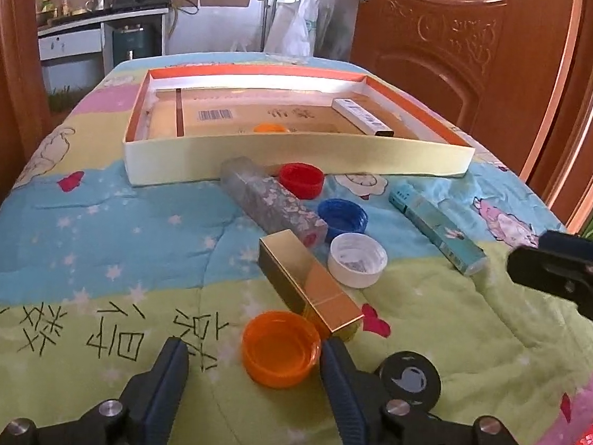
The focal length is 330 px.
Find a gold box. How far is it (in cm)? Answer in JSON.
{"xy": [312, 288], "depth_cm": 13.5}
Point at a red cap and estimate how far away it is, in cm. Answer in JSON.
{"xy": [301, 180], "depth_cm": 21.9}
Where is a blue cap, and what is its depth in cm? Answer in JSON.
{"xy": [342, 216], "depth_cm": 19.2}
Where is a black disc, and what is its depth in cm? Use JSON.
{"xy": [410, 378], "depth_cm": 11.2}
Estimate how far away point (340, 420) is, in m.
0.09
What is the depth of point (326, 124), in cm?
29.7
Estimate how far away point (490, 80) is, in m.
0.50
